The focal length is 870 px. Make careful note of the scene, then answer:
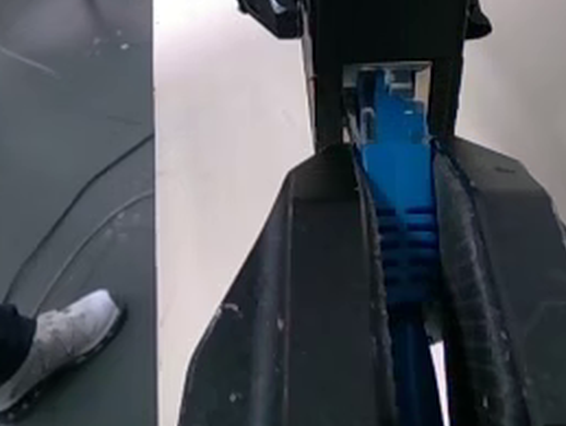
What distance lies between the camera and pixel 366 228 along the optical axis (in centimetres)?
7.6

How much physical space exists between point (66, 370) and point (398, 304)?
4.198ft

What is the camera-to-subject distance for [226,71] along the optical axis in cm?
37.1

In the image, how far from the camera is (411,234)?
0.283 feet

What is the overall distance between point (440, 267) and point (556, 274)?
0.016 metres

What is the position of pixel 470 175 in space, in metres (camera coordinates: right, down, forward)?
(0.018, -0.004, 0.083)

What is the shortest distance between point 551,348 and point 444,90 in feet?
0.162

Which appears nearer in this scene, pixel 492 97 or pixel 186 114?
pixel 492 97

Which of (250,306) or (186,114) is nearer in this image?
(250,306)

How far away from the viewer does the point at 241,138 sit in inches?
13.34

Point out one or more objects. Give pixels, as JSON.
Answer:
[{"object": "blue Ethernet cable", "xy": [394, 191]}]

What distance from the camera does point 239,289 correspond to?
75 mm

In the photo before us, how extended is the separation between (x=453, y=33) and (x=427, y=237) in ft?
0.091

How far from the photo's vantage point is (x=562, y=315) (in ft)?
0.215

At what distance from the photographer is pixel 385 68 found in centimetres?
10.3

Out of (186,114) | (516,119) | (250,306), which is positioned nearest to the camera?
(250,306)

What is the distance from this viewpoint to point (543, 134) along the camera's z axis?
264 mm

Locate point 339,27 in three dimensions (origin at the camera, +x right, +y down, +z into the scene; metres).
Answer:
(0.007, -0.021, 0.098)
